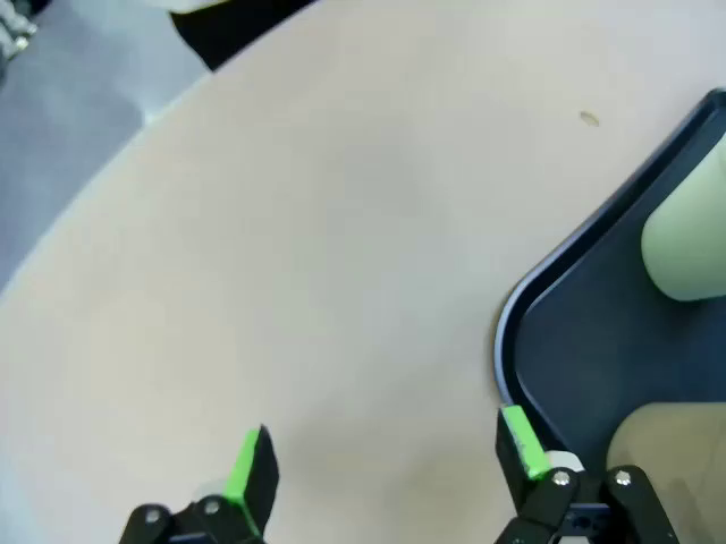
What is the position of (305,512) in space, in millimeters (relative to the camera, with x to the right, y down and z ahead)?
(-35, 149, 233)

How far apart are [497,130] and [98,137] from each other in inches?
72.55

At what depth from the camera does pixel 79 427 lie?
0.276 meters

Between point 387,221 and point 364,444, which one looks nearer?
point 364,444

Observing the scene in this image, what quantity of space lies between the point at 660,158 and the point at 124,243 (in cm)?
41.0

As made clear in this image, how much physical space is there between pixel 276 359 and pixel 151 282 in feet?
0.389

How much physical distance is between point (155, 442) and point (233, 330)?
10.7 cm

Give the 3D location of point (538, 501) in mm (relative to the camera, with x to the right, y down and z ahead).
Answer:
(40, 50, 77)

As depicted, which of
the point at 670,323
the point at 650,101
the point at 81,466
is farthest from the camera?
the point at 81,466

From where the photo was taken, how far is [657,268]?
0.687 ft

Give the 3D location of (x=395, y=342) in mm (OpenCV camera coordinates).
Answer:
(20, 38, 244)

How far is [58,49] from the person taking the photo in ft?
5.745

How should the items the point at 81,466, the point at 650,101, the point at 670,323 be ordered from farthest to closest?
the point at 81,466, the point at 650,101, the point at 670,323

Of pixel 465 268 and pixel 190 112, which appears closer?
pixel 465 268

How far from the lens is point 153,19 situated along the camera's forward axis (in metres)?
1.598

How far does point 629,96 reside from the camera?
243mm

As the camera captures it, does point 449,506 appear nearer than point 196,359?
Yes

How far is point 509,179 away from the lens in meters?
0.250

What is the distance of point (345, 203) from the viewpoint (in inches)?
10.51

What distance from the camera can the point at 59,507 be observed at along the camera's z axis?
0.268 m

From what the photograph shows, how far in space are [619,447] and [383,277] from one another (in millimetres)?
179

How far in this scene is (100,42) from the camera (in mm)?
1657

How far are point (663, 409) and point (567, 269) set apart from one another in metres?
0.104
